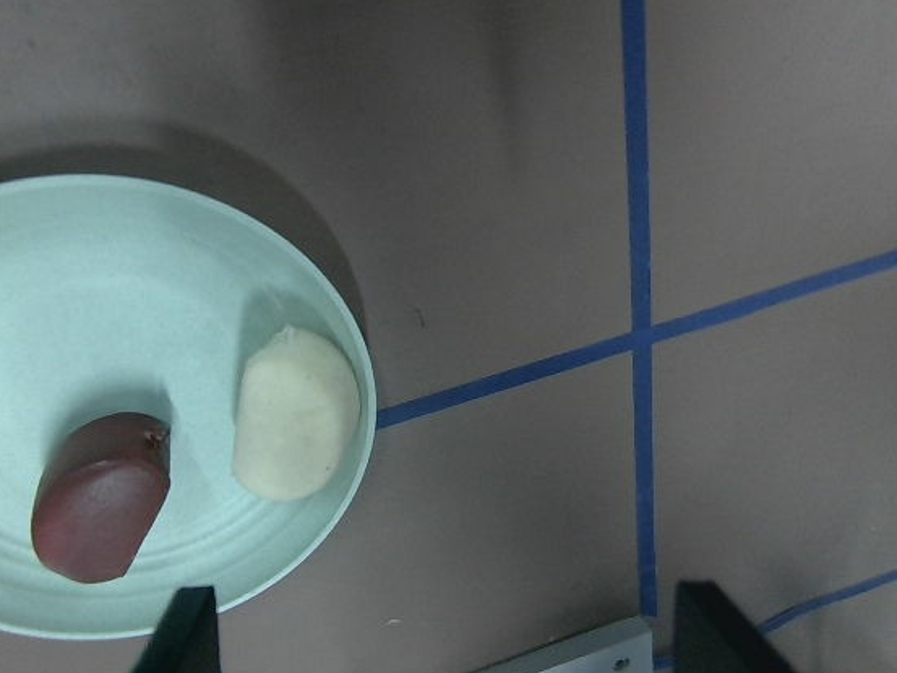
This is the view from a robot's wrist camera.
> Where is the plate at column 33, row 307 left-right relative to the gripper fingers, and how far? Roughly is fine. Spell it out.
fourteen centimetres to the left
> How far must the jaws travel forward to reach the level of the plate? Roughly is fine. Spell it out.
eleven centimetres
